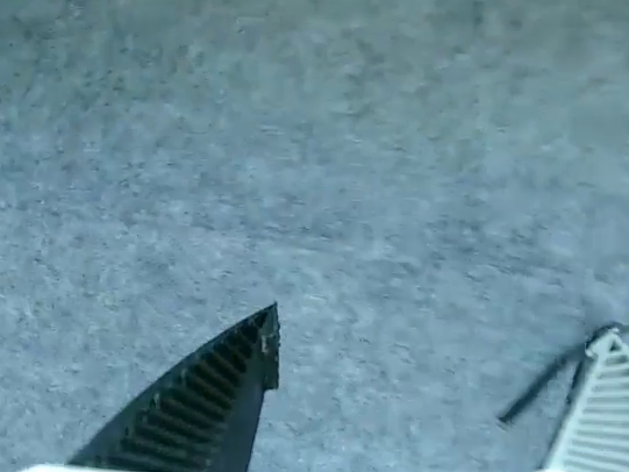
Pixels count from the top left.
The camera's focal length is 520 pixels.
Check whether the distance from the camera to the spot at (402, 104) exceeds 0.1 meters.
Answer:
Yes.
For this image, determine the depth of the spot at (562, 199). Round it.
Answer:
0.22 meters.
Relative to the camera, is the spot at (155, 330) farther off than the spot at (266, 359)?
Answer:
Yes.
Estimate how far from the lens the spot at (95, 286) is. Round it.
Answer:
0.25 meters.
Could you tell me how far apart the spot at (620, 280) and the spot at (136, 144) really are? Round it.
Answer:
0.22 meters.
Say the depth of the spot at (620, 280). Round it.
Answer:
0.22 meters.
